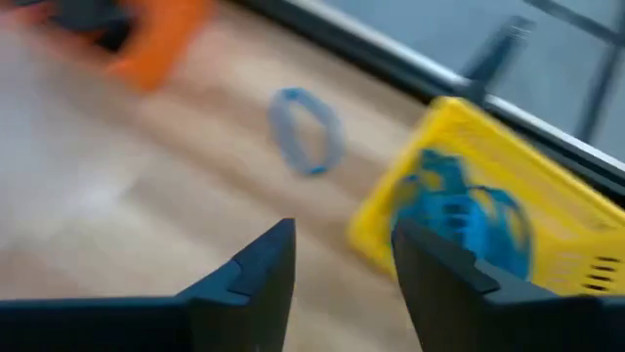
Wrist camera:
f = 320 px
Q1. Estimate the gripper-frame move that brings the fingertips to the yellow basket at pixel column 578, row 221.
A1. 0.168 metres right, 0.050 metres down, 0.095 metres forward

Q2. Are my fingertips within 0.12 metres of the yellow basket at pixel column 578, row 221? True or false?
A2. false

